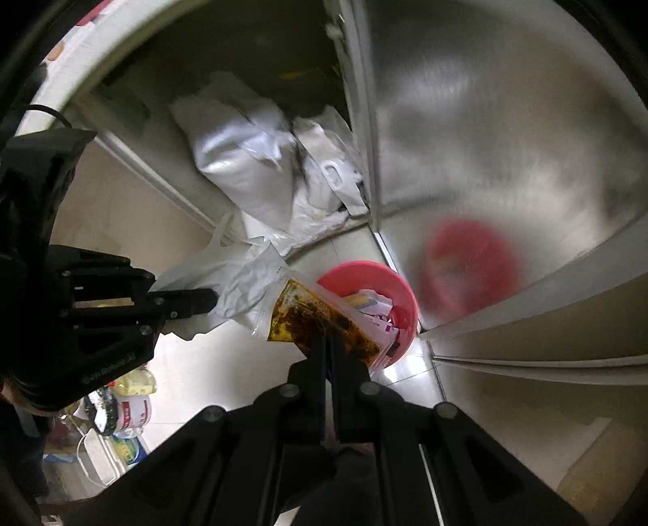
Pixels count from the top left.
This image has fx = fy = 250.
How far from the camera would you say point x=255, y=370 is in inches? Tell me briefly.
The camera sees point x=255, y=370 at a depth of 28.2 inches.
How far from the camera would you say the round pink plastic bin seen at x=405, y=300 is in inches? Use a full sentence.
The camera sees the round pink plastic bin seen at x=405, y=300 at a depth of 19.3 inches.
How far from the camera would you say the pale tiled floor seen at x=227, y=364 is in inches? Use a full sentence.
The camera sees the pale tiled floor seen at x=227, y=364 at a depth of 29.2 inches.
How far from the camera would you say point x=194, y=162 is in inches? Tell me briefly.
The camera sees point x=194, y=162 at a depth of 16.7 inches.
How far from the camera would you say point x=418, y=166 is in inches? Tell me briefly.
The camera sees point x=418, y=166 at a depth of 9.4 inches.
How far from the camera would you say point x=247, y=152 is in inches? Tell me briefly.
The camera sees point x=247, y=152 at a depth of 15.6 inches.
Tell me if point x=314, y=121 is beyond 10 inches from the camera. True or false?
true
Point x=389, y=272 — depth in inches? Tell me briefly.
The depth of point x=389, y=272 is 18.8 inches.
